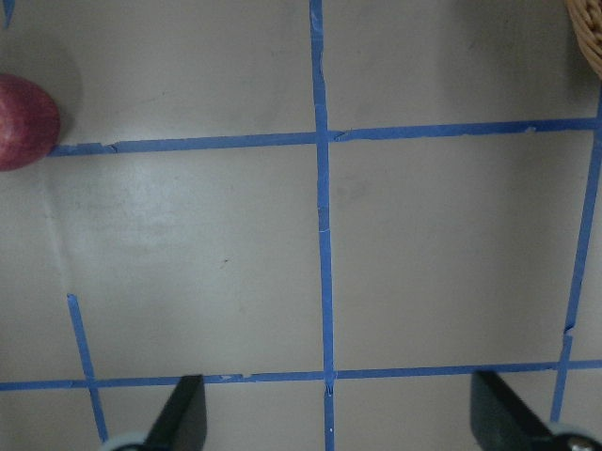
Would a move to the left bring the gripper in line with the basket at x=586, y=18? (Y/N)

N.

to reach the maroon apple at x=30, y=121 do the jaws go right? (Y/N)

N.

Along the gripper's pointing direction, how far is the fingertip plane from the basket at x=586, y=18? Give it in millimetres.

139 mm.

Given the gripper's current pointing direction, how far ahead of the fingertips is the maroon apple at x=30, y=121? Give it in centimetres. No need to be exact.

18 cm.

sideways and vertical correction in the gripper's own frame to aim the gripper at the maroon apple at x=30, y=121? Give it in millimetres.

217 mm left, then 116 mm up.

